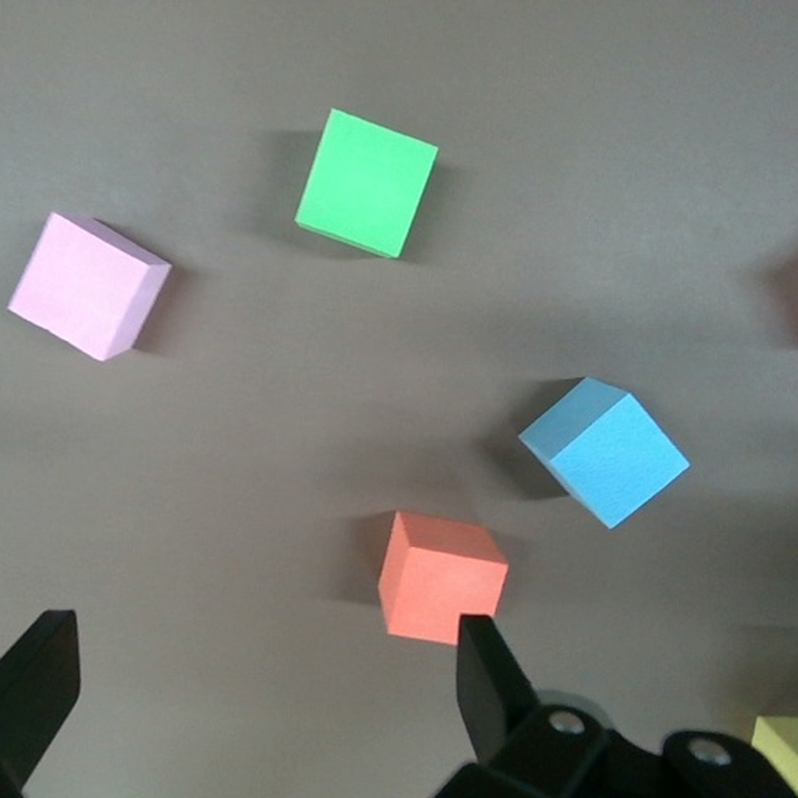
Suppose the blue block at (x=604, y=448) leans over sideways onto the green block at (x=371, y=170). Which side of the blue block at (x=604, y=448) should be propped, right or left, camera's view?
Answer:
left
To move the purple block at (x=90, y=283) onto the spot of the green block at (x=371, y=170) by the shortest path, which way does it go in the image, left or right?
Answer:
right
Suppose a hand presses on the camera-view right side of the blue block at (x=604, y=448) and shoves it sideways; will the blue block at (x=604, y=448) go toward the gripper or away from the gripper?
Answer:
toward the gripper
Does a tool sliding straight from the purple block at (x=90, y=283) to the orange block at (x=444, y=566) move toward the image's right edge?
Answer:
yes
